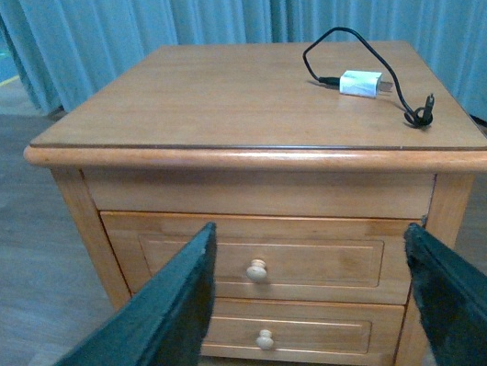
For a viewer looking at a mirror reflection of this photo, which item sits on the left-hand side, the white adapter or the knob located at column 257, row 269?
Answer:
the white adapter
Which is nearer the left edge of the frame, the knob or the white adapter?
Answer:
the knob
If the robot collected items in top-down order as shown in the photo, which of the knob or the white adapter would be collected earlier?
Answer:
the white adapter
